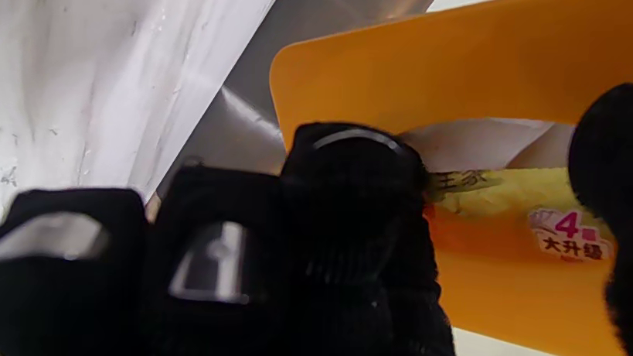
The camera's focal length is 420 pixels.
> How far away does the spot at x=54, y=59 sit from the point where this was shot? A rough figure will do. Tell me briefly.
Roughly 21 cm from the viewpoint.
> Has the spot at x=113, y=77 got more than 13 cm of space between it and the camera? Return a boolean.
True
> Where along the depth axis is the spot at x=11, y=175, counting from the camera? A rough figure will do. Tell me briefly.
Looks like 24 cm.
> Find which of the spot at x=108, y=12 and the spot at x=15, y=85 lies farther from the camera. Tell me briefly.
Probably the spot at x=108, y=12.
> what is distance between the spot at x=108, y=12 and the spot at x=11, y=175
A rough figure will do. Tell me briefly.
approx 11 cm
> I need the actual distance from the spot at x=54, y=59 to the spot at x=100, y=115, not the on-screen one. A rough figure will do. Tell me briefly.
Looks like 10 cm.
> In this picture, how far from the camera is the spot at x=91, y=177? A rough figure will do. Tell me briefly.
37 cm or so.
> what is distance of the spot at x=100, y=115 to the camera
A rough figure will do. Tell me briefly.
Roughly 30 cm.
